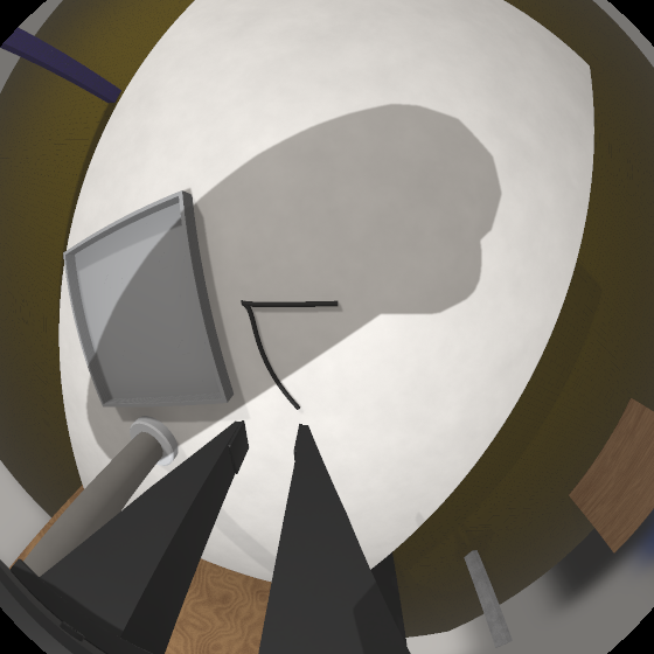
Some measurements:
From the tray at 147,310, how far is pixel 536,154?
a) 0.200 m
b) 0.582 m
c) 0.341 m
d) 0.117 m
b
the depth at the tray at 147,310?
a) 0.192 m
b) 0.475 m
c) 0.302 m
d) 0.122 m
c
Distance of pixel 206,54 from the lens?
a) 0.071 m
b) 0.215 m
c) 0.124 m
b
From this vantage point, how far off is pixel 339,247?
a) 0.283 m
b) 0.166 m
a
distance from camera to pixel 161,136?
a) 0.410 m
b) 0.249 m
b
